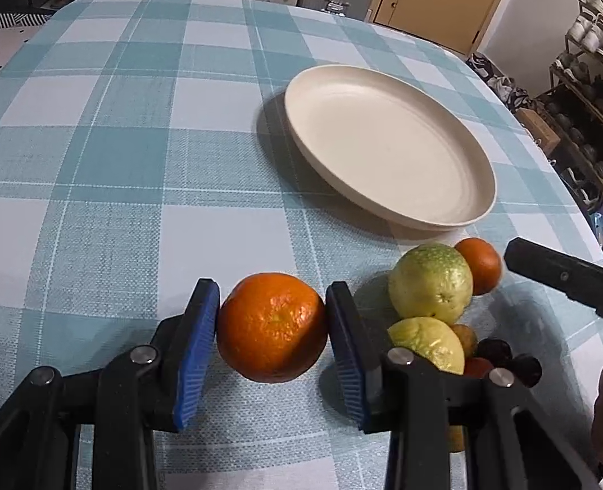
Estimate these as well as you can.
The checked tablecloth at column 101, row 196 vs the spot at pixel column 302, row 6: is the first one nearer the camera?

yes

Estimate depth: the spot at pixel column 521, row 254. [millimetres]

about 173 millimetres

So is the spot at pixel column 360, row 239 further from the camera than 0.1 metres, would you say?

yes

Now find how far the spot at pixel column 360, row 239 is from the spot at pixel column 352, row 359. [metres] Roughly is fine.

about 0.16 metres

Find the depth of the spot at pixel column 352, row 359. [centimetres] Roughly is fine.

about 8 centimetres

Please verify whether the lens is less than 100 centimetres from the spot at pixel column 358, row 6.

no

